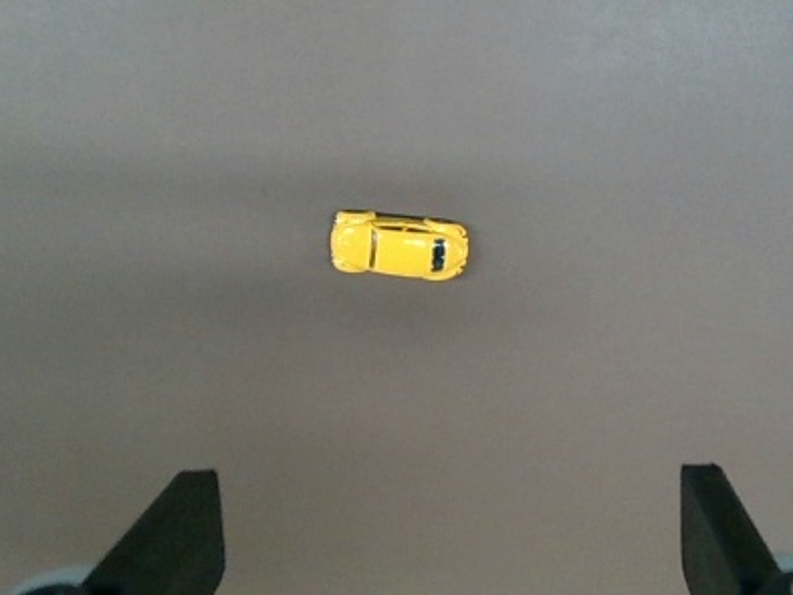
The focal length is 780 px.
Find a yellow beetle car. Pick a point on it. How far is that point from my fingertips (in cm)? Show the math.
Where the fingertips would meet: pixel (453, 479), depth: about 16.4 cm
Yellow beetle car: pixel (408, 247), depth: about 57.7 cm
Ahead = object depth - fingertip depth = 57.7 - 16.4 = 41.3 cm
Right of the fingertips: about -6.0 cm
Down from the fingertips: about -2.1 cm
Distance = sqrt(ahead^2 + right^2 + down^2) = sqrt(41.3^2 + (-6.0)^2 + (-2.1)^2) = 41.8 cm
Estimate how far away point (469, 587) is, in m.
0.658
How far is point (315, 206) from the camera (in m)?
0.621
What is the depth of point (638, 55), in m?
0.593
